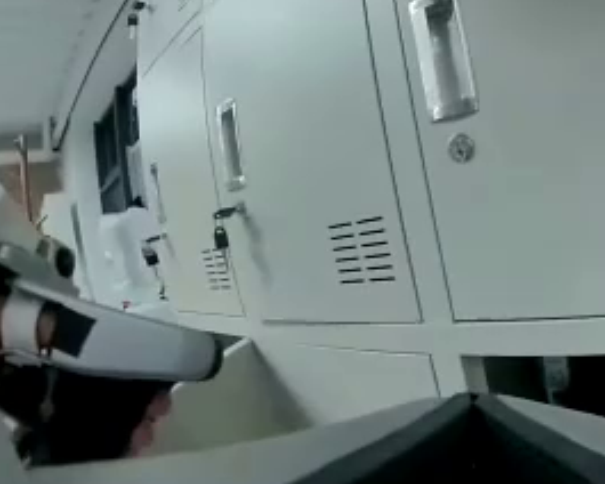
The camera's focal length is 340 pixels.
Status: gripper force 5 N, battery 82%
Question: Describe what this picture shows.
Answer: A tilted view of pale grey metal lockers with recessed handles, vents and keys hanging from some locks, with a white and black device and part of a hand at the lower left.

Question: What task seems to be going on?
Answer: It isn't clear, but someone seems to be handling something by an open compartment below the lockers.

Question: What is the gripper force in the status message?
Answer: The gripper force is 5 N.

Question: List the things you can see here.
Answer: Grey lockers, handles, locks, keys, vent slots, white and black device, part of a hand

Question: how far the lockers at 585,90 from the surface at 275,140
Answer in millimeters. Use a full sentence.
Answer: A string stretched from the lockers at 585,90 to the surface at 275,140 would measure 306 mm.

